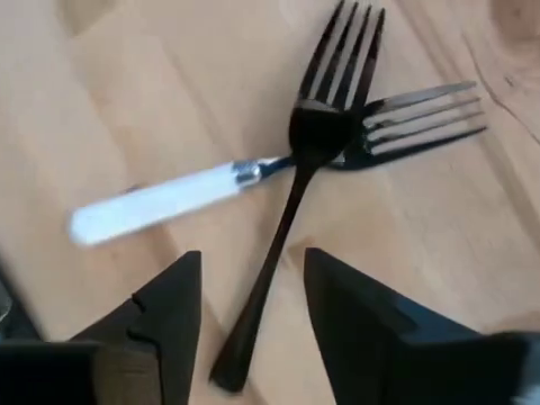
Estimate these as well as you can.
Question: If someone accidentally deleted half the image and the white-handled fork at pixel (x=180, y=196) vanished, which half went, left or right?
Answer: left

Question: Suppose you stand behind the camera facing the same way. Which shoulder, left or right, is the white-handled fork at pixel (x=180, y=196) closer to?
Answer: left

